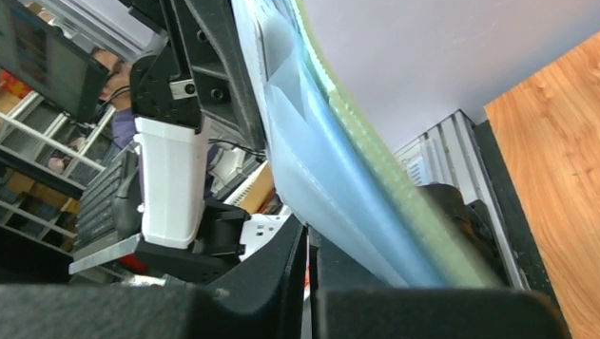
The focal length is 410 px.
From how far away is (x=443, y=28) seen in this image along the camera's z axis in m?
0.610

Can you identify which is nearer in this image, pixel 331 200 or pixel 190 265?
pixel 331 200

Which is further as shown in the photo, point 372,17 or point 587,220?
point 372,17

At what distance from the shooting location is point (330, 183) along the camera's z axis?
0.120 m

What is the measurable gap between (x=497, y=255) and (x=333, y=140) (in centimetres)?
46.3

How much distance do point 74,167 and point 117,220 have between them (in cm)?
395.9

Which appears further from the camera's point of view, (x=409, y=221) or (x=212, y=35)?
(x=212, y=35)

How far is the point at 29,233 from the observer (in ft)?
13.559

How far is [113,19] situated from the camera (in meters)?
0.650

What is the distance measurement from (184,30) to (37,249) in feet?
15.477

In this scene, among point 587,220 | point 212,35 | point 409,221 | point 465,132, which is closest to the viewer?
point 409,221

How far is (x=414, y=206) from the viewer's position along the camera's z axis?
0.348ft

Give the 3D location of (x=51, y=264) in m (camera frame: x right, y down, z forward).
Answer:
(-2.383, 0.916, 4.094)

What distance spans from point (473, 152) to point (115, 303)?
2.179 ft

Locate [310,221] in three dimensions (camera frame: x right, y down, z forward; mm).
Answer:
(4, 16, 129)

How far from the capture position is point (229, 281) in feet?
0.274

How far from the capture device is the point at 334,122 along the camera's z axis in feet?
0.384

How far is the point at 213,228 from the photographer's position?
1.591 ft

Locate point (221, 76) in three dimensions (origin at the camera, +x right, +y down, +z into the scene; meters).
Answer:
(-0.038, -0.045, 0.201)

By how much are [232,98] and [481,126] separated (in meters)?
0.572

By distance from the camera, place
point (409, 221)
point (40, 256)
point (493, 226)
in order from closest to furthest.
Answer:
point (409, 221) < point (493, 226) < point (40, 256)

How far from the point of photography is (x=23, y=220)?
13.554ft

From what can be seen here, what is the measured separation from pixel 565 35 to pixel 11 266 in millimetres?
4540
